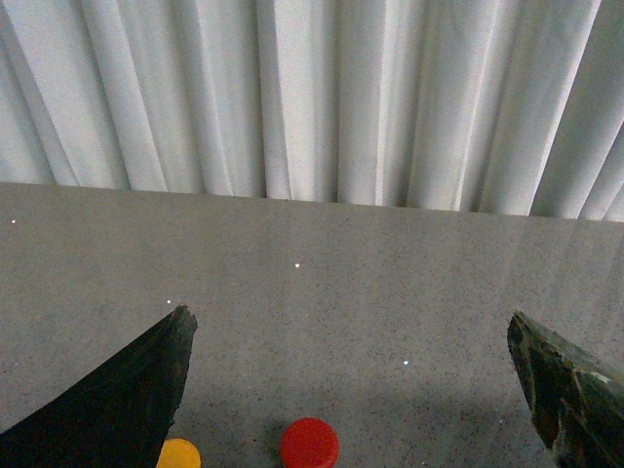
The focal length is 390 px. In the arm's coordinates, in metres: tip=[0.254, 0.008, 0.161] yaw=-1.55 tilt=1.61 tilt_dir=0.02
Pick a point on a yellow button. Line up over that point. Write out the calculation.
Yellow button: at (178, 453)
Spot straight below the gripper: below the picture
Gap right in the picture ~ -0.089 m
Gap up in the picture ~ 0.073 m
Picture right, in the arm's axes = (cos(yaw), sin(yaw)) = (cos(-1.55), sin(-1.55)) = (0.021, -1.000)
Picture up, in the arm's axes = (-sin(yaw), cos(yaw)) = (1.000, 0.021)
Move = gap right * picture right + gap up * picture up = -0.089 * (0.021, -1.000) + 0.073 * (1.000, 0.021) = (0.071, 0.091) m
Target = tip + move = (0.254, 0.008) + (0.071, 0.091) = (0.325, 0.099) m
Distance to move = sqrt(0.071**2 + 0.091**2) = 0.115 m
Lined up before the move (within 0.02 m)? 0.115 >= 0.02, so no
